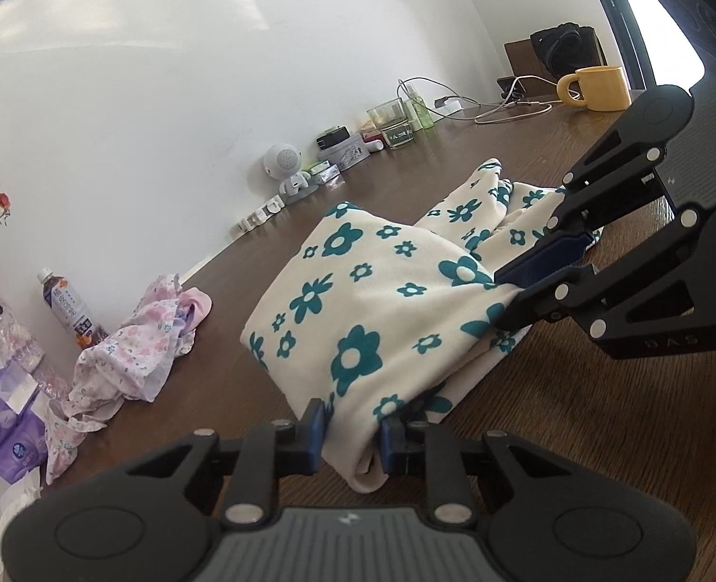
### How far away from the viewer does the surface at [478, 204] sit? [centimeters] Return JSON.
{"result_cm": 27.7}

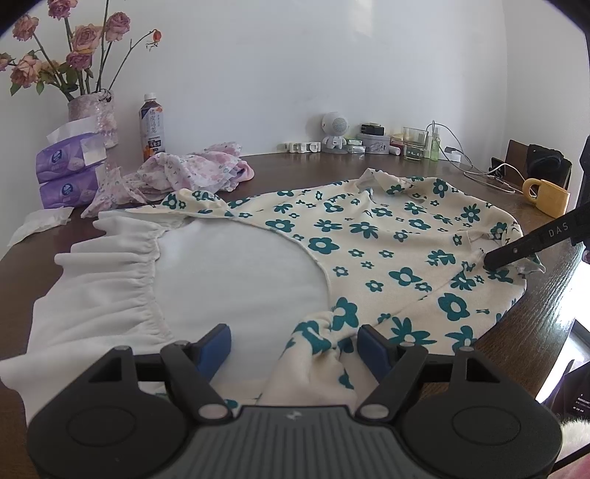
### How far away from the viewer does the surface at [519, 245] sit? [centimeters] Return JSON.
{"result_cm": 17.9}

